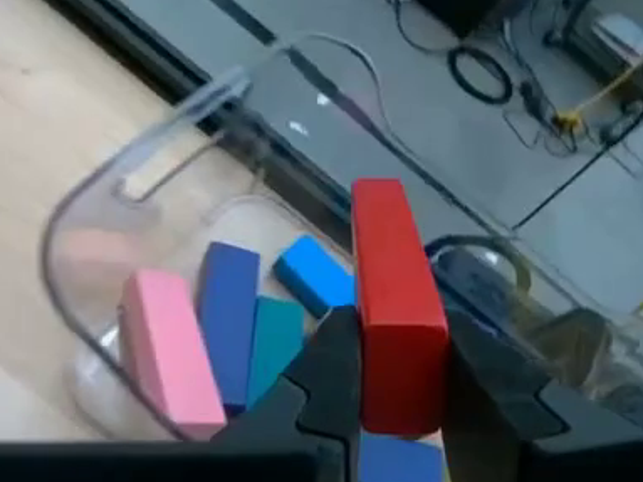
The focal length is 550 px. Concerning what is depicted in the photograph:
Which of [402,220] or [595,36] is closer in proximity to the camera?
[402,220]

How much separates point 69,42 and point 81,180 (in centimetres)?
9.1

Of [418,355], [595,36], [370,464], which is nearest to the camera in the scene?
[418,355]

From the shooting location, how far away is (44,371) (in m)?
0.222

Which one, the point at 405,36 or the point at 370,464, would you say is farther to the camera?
the point at 405,36

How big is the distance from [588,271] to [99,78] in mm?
1851

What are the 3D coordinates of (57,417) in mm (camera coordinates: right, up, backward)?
(-103, -69, -217)

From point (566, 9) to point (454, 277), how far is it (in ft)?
9.277

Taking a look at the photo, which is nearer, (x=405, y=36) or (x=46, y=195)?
(x=46, y=195)

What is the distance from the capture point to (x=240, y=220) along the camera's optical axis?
29.3cm

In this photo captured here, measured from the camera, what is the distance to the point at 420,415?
0.091 meters

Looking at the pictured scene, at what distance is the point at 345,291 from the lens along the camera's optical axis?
0.916 ft

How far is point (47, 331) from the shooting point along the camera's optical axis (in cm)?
23.0

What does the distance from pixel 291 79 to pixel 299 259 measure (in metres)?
0.132

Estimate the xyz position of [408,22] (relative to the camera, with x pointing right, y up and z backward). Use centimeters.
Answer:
(34.7, 86.4, -212.4)

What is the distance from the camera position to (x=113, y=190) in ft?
0.895

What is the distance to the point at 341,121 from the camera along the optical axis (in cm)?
35.1

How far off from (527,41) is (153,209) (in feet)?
8.626

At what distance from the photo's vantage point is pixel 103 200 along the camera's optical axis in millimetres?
268

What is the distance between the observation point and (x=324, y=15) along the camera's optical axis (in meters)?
1.908

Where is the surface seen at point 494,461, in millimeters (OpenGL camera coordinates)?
(22, -28, -68)

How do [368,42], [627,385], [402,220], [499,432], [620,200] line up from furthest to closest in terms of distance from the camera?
[620,200]
[368,42]
[627,385]
[402,220]
[499,432]

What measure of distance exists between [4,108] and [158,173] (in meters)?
0.077
